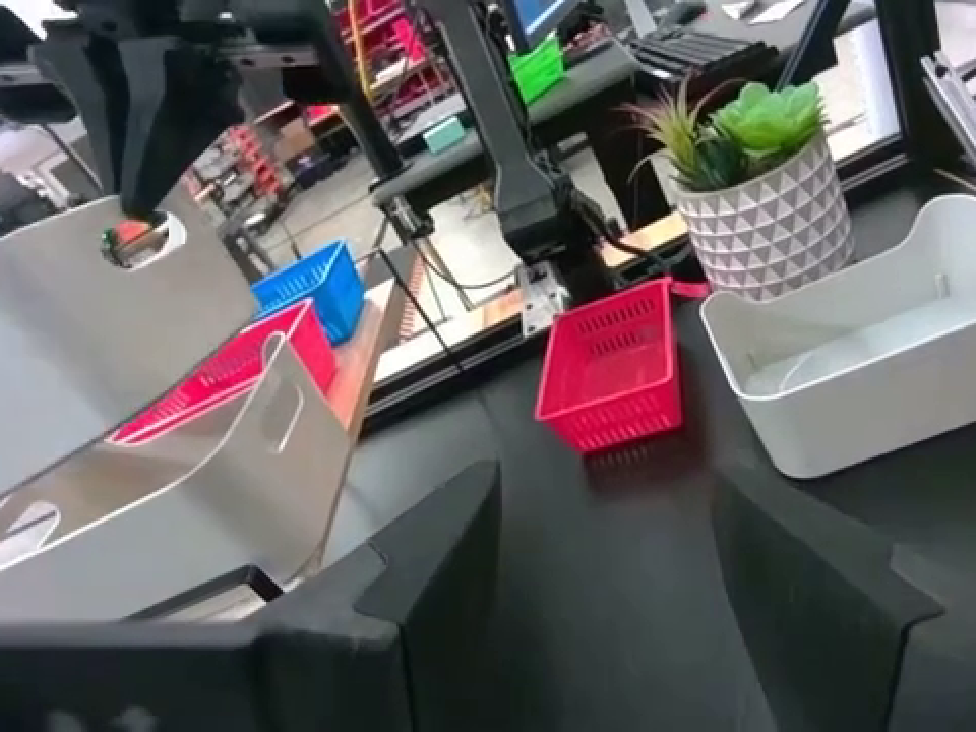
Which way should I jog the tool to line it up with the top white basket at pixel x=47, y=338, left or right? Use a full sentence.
The top white basket at pixel x=47, y=338 is positioned to the gripper's left.

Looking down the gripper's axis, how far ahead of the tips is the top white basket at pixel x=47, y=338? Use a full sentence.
For the fingertips to be even with the top white basket at pixel x=47, y=338, the arm must advance 142 mm.

